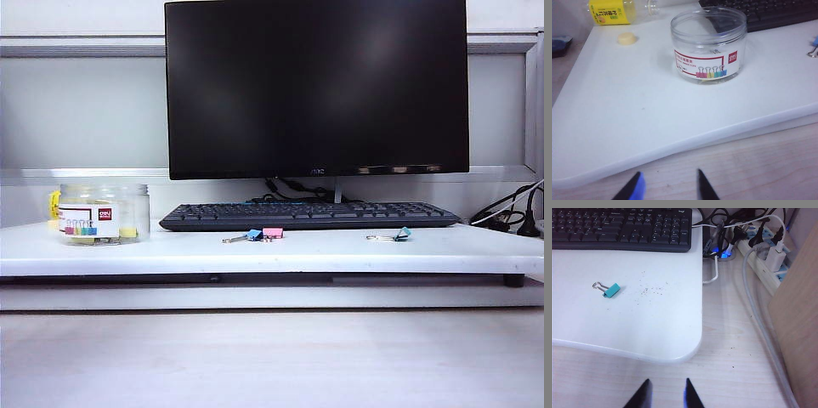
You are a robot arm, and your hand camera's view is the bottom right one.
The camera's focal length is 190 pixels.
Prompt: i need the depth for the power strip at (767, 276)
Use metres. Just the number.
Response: 0.40

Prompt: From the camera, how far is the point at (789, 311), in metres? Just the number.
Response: 0.31

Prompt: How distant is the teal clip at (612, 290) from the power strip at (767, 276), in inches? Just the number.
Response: 12

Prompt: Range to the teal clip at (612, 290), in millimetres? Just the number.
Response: 310

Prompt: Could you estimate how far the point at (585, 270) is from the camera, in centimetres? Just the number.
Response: 35

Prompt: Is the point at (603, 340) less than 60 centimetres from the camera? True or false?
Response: True.

